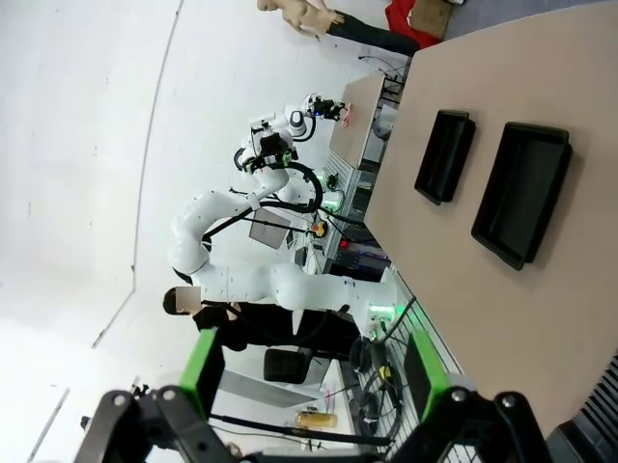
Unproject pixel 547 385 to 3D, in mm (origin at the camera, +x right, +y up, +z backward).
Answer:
(280, -170, -311)

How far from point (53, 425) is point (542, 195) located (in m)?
2.64

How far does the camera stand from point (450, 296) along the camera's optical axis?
57.1 cm

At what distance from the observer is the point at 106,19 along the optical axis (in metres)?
2.56

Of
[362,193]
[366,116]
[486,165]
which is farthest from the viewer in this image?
[362,193]

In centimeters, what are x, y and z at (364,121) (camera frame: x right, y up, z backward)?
(33.9, 73.3, -200.3)

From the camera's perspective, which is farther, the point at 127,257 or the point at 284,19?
the point at 127,257

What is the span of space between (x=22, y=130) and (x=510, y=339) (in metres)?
4.39

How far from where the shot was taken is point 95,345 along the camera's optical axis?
2.56 m

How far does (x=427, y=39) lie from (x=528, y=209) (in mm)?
3006

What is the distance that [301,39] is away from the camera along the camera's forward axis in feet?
10.03

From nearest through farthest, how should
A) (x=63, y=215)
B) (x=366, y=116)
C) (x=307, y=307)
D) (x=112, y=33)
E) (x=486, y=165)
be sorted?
(x=486, y=165), (x=307, y=307), (x=366, y=116), (x=112, y=33), (x=63, y=215)

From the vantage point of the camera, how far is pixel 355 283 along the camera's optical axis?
3.533 feet

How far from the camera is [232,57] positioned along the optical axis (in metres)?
3.00

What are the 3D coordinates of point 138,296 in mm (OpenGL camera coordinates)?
(-1945, -636, -3575)

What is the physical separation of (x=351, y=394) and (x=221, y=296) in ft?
1.97

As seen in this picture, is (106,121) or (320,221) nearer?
(320,221)

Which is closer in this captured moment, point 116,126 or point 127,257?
point 116,126

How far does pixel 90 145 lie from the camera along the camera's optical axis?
2.99 meters

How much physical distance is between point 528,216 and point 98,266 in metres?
4.11

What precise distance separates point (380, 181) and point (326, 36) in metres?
2.78

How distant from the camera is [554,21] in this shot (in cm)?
35.9

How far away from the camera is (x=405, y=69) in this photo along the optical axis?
328.4 centimetres
